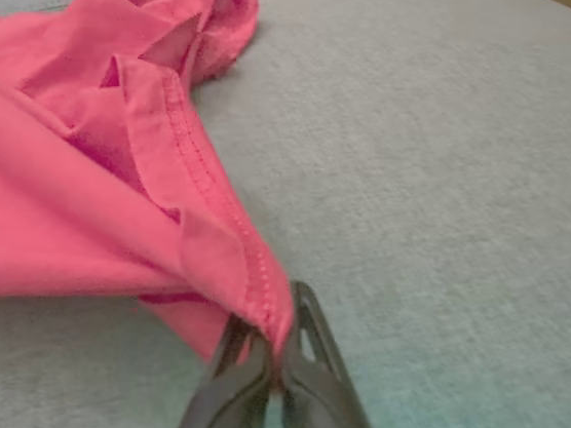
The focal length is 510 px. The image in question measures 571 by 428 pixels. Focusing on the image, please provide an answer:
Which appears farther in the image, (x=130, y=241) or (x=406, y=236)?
(x=406, y=236)

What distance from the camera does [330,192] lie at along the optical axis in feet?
0.593

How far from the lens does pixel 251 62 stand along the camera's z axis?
10.26 inches

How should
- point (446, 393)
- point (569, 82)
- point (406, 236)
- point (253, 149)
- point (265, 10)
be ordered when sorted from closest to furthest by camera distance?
point (446, 393) < point (406, 236) < point (253, 149) < point (569, 82) < point (265, 10)

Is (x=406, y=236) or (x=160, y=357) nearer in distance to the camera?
(x=160, y=357)

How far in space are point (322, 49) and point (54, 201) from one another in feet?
0.574

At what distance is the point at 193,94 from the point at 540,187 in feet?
0.487

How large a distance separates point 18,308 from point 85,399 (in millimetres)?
38

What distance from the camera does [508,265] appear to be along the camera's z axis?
157 millimetres

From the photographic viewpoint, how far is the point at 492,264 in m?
0.157

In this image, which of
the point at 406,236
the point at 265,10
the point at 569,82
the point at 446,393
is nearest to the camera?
the point at 446,393

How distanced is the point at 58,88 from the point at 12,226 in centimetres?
10.0

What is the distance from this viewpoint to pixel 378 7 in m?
0.329

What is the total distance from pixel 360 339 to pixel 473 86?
15.4 cm

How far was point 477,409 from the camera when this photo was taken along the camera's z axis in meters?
0.123

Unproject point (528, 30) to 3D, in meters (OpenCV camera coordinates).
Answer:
(0.139, -0.105, 0.302)

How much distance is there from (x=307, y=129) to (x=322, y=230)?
5.9 cm

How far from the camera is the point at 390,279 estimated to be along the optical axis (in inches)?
5.98

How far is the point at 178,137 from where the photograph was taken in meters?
0.146

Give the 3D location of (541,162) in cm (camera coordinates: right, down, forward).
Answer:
(9.6, -1.9, 19.5)

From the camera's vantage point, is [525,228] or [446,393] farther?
[525,228]

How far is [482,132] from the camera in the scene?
210 mm

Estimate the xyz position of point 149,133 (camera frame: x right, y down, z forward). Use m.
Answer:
(-0.039, -0.023, 0.145)
